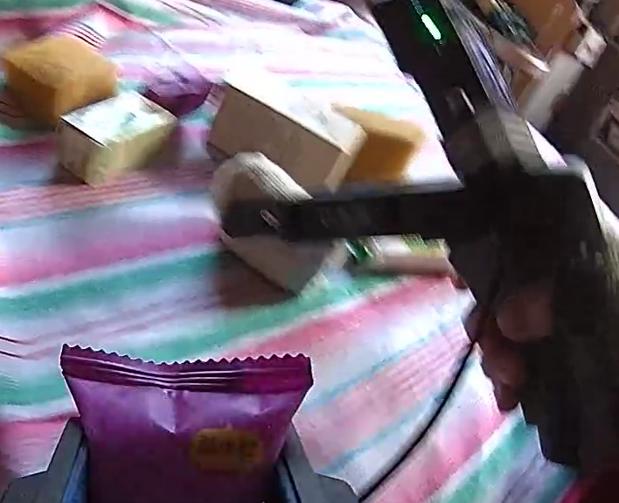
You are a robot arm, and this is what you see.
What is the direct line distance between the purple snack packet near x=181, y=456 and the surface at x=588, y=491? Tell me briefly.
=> My estimate is 30.0 centimetres.
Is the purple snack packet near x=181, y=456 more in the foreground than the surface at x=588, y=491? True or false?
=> True
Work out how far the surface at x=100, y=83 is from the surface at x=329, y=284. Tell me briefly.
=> It comes to 19.9 centimetres.
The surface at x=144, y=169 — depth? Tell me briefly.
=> That's 32.7 centimetres.
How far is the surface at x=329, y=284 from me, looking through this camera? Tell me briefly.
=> I'd estimate 32.3 centimetres.
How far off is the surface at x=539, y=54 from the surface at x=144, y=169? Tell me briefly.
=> Straight line: 207.6 centimetres.
